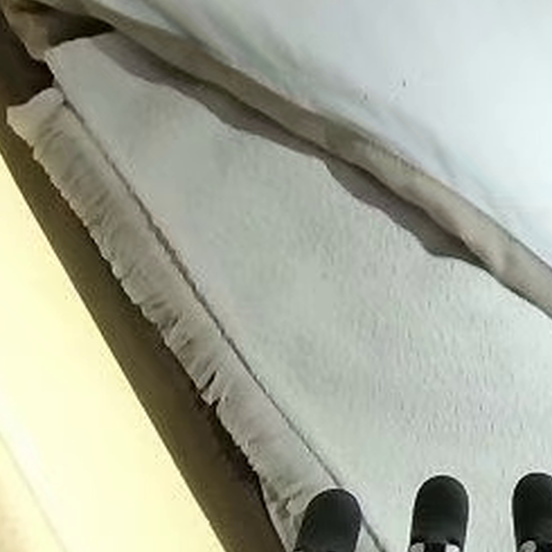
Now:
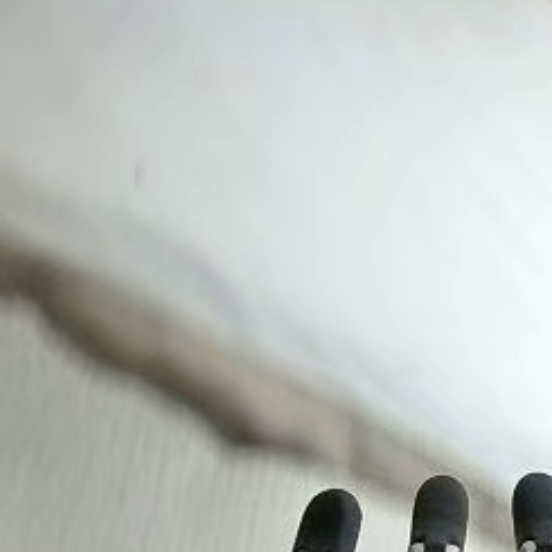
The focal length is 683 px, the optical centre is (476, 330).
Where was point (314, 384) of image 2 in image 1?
[489, 215]
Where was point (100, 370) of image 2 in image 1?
[365, 197]
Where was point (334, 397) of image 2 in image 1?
[499, 225]
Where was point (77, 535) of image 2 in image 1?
[358, 283]
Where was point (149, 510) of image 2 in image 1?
[395, 276]
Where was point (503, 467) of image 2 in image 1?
out of view
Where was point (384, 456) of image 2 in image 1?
[522, 265]
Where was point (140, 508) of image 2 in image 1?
[390, 274]
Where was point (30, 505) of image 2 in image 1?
[333, 265]
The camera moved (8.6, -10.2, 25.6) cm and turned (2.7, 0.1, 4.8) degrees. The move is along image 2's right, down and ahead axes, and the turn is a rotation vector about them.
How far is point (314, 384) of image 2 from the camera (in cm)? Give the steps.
Same point in image 1: (489, 215)
Lens distortion: small
Without the rotation = (489, 215) rotated by (-2.7, -0.1, -4.8) degrees = (479, 247)
Shift in x = 479 - 314 = 165 px
Pixels from centre = 479 - 476 = 3 px
Depth = (focal length · move right - pixels from centre · move ahead) / shift = (683 · 8.6 - 3 · 25.6) / 165 = (5873.8 - 76.8) / 165 = 5797 / 165 = 35.1 cm
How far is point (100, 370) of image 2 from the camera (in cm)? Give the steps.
Same point in image 1: (365, 197)
Lens distortion: small
Without the rotation = (365, 197) rotated by (-2.7, -0.1, -4.8) degrees = (355, 240)
Shift in x = 355 - 100 = 255 px
Pixels from centre = 355 - 476 = -121 px
Depth = (focal length · move right - pixels from centre · move ahead) / shift = (683 · 8.6 - (-121) · 25.6) / 255 = (5873.8 - (-3097.6)) / 255 = 8971.4 / 255 = 35.2 cm
